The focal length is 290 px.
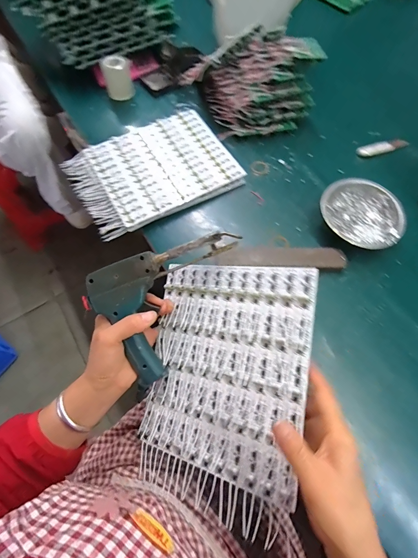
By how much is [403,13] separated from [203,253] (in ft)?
3.157

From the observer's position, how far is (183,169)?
52.4 centimetres

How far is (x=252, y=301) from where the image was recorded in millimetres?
330

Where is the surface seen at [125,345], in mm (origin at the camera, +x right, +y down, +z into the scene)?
(-98, 78, 341)

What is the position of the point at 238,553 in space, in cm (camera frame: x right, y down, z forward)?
(3.4, 31.8, 33.6)

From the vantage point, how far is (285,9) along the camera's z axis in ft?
2.026

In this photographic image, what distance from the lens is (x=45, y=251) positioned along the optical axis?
52.14 inches

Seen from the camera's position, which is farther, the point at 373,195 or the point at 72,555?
the point at 373,195

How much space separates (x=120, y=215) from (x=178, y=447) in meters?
0.354

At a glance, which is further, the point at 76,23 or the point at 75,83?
the point at 75,83

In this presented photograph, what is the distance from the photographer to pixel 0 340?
3.659ft

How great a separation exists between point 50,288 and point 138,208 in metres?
0.944

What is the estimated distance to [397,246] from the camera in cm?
47.7

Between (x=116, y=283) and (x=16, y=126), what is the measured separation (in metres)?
0.654

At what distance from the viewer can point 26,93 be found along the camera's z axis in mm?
782

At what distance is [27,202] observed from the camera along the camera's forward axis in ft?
4.923

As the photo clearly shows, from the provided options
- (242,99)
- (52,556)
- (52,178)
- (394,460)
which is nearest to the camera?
(52,556)

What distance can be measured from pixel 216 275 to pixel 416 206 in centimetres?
40.1

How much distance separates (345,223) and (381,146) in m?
0.203

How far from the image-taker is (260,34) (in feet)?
1.665

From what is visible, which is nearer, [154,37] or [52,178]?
[154,37]

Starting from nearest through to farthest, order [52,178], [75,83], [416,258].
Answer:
[416,258], [75,83], [52,178]

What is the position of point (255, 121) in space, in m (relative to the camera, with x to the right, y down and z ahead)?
(0.091, -0.307, 0.565)
